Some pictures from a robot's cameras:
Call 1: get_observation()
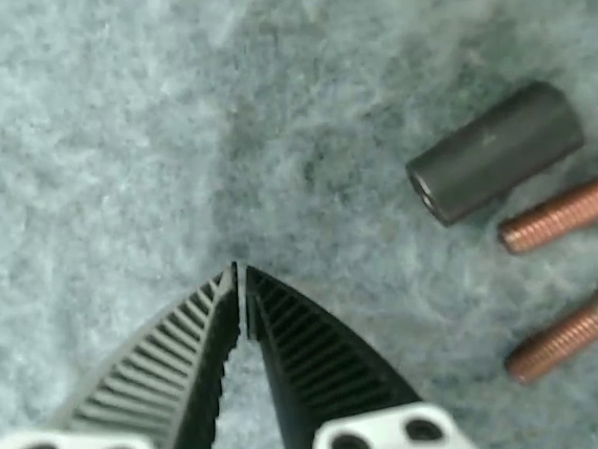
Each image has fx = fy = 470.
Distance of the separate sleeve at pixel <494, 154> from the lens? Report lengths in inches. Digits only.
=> 4.0
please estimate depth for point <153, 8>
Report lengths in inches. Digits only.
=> 4.2
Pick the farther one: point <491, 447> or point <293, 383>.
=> point <491, 447>
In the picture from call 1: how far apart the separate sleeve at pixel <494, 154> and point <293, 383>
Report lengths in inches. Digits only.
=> 2.5
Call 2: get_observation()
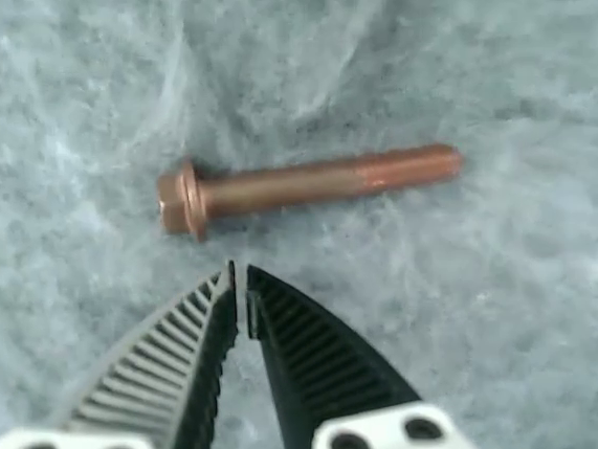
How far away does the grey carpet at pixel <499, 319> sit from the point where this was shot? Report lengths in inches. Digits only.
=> 5.7
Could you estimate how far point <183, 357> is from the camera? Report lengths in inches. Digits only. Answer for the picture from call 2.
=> 3.7
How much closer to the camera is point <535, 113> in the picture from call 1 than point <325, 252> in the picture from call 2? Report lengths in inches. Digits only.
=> 1.3
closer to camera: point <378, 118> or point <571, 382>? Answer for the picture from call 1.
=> point <378, 118>
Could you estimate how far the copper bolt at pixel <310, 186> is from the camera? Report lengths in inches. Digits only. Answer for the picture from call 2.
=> 4.8
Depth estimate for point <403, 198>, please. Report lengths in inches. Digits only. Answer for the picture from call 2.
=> 5.1
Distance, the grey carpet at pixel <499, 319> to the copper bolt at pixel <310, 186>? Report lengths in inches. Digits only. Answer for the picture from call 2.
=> 2.8
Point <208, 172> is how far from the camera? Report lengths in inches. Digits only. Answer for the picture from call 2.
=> 4.8
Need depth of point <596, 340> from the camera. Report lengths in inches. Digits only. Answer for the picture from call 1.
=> 5.3
